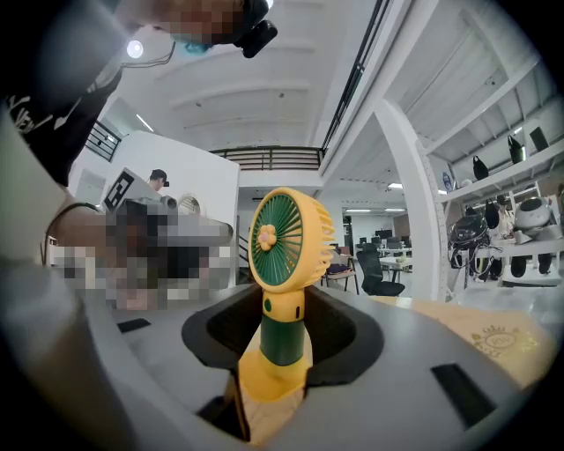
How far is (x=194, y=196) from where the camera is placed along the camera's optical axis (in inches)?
67.24

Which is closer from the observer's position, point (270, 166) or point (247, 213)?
point (270, 166)

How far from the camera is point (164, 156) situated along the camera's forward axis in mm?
1866

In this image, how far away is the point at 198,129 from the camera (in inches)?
191.48

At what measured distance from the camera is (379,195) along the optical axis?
14.090 feet

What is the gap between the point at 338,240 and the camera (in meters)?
4.158

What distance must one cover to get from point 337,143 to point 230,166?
1896 millimetres

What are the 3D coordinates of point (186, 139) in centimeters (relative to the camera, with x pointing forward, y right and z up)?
(535.1, -495.6, 427.1)

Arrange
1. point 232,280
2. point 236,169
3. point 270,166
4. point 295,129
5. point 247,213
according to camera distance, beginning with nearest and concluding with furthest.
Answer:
point 232,280 → point 236,169 → point 270,166 → point 247,213 → point 295,129

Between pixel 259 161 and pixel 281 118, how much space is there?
9.378 feet

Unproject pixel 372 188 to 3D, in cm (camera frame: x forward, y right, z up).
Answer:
(346.8, 264.7, 99.3)

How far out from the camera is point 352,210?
4.975 m

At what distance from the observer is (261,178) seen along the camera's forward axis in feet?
10.985

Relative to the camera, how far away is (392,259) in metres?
2.035

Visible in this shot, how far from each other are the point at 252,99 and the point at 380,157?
4695 mm

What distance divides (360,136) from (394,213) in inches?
222.88

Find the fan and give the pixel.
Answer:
[287,264]

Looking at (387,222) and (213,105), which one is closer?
(213,105)
